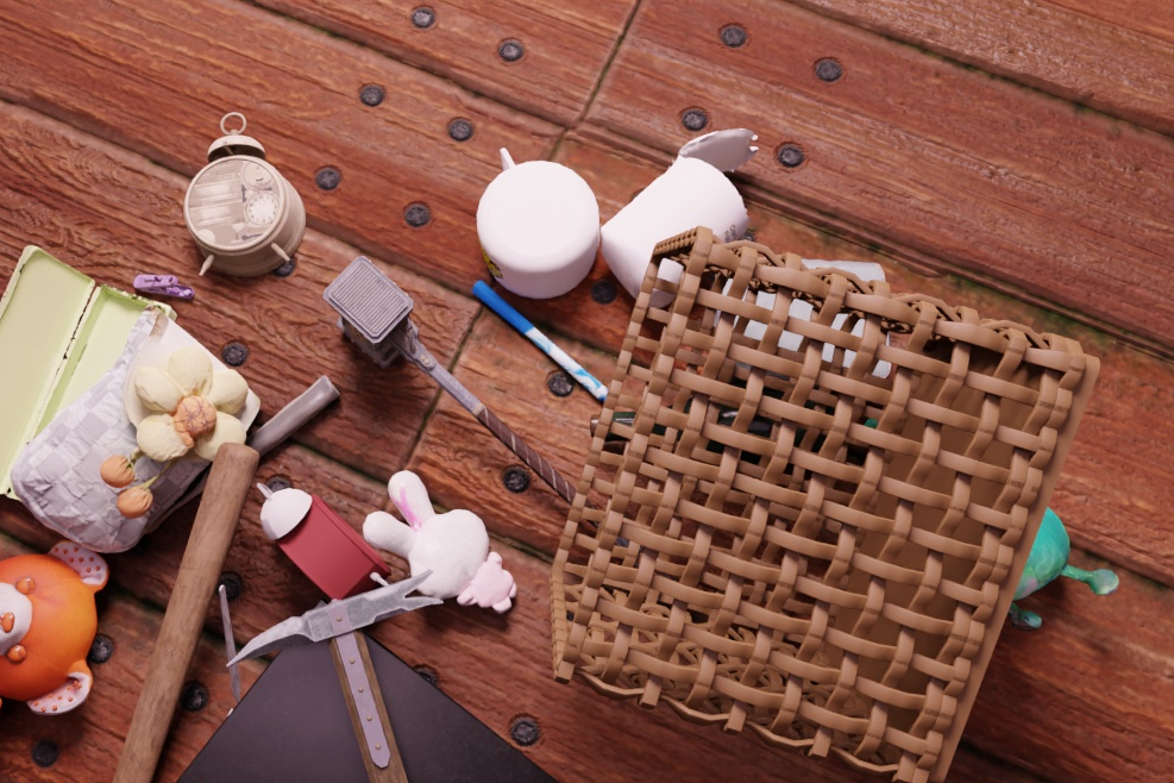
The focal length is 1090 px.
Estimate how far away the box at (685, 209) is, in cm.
83.8
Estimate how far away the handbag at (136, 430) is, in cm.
79.4
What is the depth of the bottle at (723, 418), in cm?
80.9
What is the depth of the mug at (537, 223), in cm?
84.9
